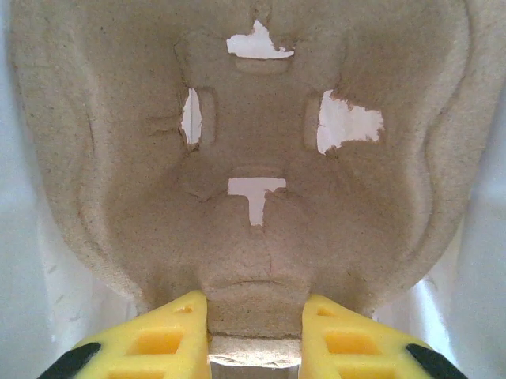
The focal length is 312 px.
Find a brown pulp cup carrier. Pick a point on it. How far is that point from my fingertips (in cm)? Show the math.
Where the fingertips would meet: pixel (254, 312), depth ≈ 9.3 cm
Brown pulp cup carrier: pixel (253, 159), depth ≈ 10.7 cm
Forward = object depth − fingertip depth = 10.7 − 9.3 = 1.4 cm
Right of the fingertips ≈ 0.0 cm
Down from the fingertips ≈ -4.7 cm
Straight-line distance = √(forward² + right² + down²) = √(1.4² + 0.0² + (-4.7)²) = 4.9 cm
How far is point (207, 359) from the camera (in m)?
0.075
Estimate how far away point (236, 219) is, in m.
0.100
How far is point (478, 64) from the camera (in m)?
0.066
